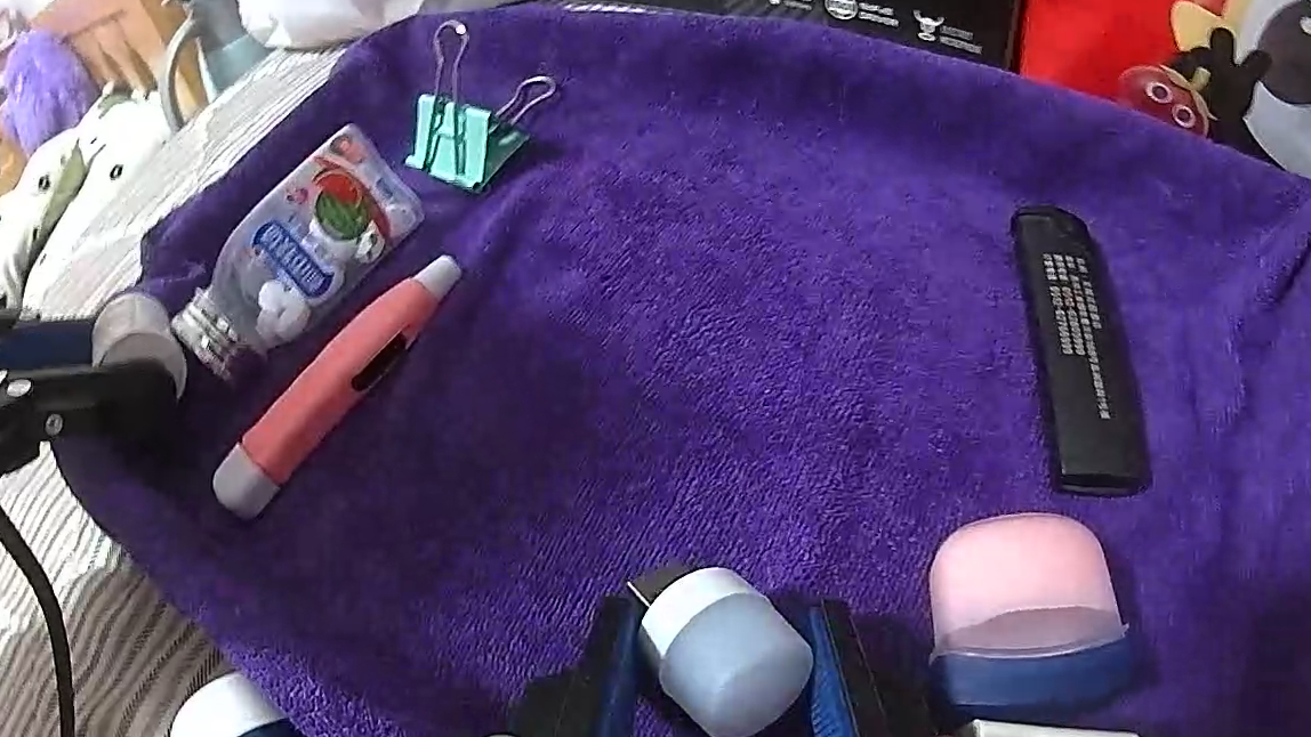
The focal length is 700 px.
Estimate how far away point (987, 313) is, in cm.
16.1
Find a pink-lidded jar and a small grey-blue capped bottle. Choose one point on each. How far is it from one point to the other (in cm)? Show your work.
Pink-lidded jar: pixel (1030, 614), depth ≈ 10.6 cm
Small grey-blue capped bottle: pixel (728, 648), depth ≈ 10.4 cm
Offset in the image plane ≈ 5.0 cm
Depth offset = 10.6 − 10.4 = 0.2 cm
Total distance = √(offset in the image plane² + depth offset²) = √(5.0² + 0.2²) = 5.0 cm
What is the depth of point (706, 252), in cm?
17.9
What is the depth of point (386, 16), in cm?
27.4
